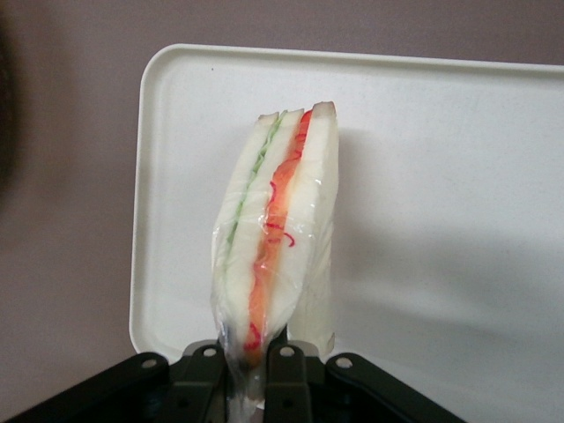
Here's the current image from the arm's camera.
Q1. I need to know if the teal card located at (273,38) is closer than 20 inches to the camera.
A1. I don't see a teal card.

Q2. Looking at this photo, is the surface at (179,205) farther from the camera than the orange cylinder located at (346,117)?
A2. I can't see the orange cylinder here.

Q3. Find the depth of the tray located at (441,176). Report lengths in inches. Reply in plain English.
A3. Its depth is about 8.4 inches.

